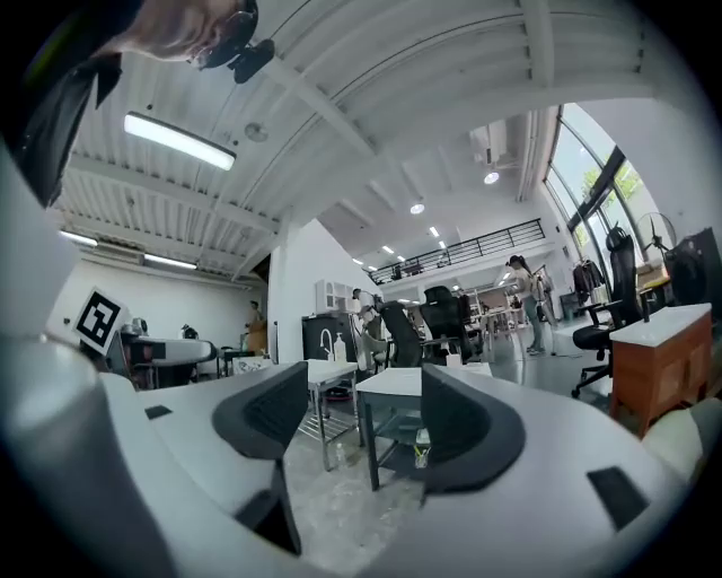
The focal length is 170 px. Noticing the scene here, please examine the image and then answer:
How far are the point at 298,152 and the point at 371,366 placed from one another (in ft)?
8.980

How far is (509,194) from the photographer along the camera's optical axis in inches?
176.76

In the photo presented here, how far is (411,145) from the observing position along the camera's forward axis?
4.163 feet

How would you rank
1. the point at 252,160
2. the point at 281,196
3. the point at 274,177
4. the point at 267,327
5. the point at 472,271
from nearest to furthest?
1. the point at 252,160
2. the point at 274,177
3. the point at 281,196
4. the point at 267,327
5. the point at 472,271

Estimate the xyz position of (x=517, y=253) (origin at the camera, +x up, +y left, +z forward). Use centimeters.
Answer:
(101.0, -498.6, 438.0)

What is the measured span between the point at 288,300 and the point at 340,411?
139.4 cm

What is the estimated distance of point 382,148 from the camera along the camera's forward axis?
138.9 cm

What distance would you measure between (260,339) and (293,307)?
107.6 cm

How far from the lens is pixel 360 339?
2194 millimetres

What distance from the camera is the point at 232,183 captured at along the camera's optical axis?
5.409 ft

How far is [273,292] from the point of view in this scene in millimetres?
2602

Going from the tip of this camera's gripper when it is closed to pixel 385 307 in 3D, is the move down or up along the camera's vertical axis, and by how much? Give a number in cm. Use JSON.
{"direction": "down", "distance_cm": 13.1}

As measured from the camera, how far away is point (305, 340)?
6.588ft

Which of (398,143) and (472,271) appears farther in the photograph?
(472,271)

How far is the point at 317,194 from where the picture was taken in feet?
6.345

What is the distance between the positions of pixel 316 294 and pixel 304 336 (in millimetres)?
1521

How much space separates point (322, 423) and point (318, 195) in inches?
90.43

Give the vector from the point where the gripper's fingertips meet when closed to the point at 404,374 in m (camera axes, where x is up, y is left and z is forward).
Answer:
(-0.525, -0.273, 0.906)

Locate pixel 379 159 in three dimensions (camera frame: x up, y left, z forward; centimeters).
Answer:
(121.8, -16.0, 144.6)

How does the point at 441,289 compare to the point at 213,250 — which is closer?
the point at 441,289

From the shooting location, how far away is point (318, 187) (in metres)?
1.893

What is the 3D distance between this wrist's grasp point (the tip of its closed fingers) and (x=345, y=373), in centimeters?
137.1

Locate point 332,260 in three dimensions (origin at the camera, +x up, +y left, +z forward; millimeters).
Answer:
(599, 759, 4119)

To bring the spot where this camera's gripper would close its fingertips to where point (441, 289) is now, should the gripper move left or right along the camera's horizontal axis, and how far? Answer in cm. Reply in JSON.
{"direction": "right", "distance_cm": 80.5}

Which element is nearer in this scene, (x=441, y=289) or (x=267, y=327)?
(x=441, y=289)

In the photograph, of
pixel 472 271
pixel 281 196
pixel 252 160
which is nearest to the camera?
pixel 252 160

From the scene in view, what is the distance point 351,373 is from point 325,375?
12.56 inches
